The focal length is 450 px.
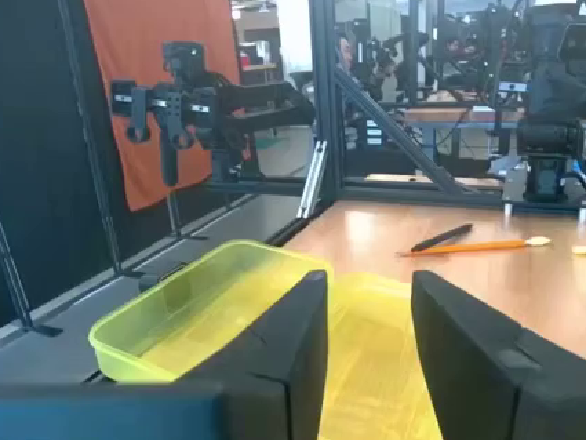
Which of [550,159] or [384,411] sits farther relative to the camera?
[550,159]

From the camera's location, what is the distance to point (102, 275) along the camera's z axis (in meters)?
2.74

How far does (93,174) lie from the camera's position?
8.566 ft

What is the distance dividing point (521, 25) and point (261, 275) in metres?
0.47

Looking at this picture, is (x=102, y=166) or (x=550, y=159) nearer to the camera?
(x=550, y=159)

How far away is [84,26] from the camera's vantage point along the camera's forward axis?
2.49m

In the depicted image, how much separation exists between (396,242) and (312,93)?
1.161 feet

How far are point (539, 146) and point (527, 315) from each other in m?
0.33

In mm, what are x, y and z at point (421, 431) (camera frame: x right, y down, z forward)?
(90, 148, 303)

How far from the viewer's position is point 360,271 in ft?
1.81

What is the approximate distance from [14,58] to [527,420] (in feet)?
8.66

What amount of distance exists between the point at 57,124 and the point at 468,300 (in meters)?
2.69

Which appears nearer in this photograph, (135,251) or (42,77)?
(42,77)

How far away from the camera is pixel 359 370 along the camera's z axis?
0.37 meters

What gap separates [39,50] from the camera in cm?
229.3

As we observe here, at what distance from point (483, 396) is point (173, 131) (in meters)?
0.77

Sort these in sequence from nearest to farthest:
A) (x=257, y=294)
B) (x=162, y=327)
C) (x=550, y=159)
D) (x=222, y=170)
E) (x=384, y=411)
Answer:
1. (x=384, y=411)
2. (x=162, y=327)
3. (x=257, y=294)
4. (x=550, y=159)
5. (x=222, y=170)

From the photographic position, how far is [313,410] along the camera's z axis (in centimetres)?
7.9

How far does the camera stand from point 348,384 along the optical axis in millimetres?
354

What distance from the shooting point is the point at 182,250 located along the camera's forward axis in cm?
306.8

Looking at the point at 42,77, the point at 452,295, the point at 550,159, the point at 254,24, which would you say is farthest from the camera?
the point at 254,24

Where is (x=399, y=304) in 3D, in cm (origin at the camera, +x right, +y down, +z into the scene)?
(11.0, 8.7, 44.9)

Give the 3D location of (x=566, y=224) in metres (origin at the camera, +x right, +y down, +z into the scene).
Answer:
(0.403, 0.006, 0.620)
